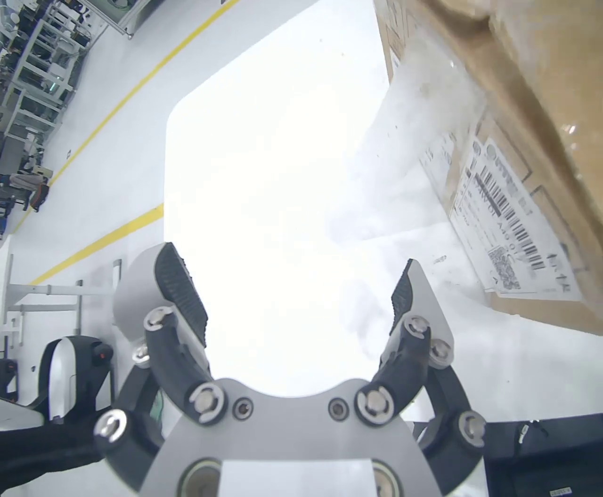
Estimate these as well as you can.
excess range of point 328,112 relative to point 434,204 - 2.9 inches
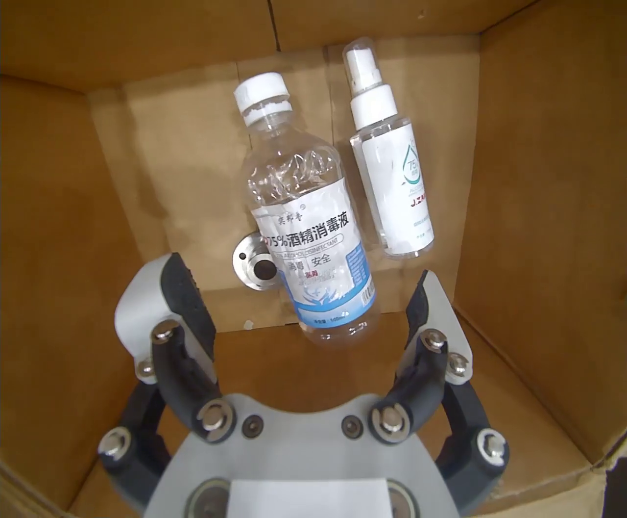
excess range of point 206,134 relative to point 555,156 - 2.1 inches
